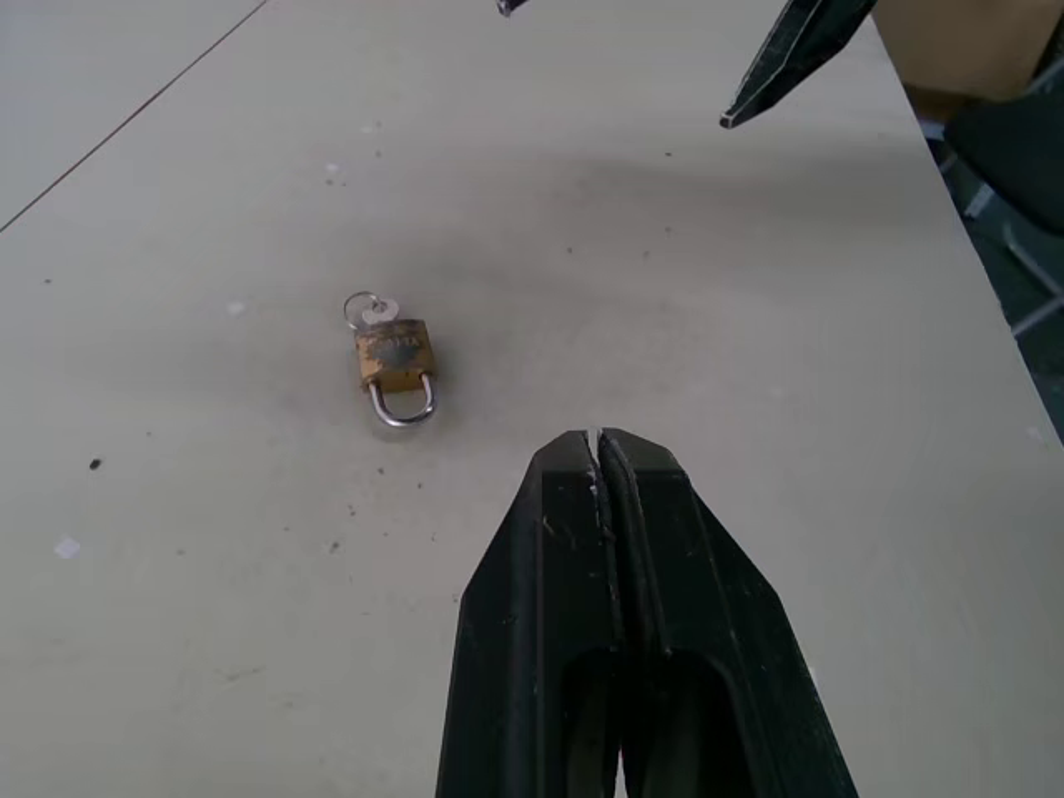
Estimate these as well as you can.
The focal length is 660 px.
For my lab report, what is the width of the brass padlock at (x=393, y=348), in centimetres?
approx. 2.2 centimetres
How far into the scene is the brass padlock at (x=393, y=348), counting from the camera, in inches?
approx. 8.1 inches
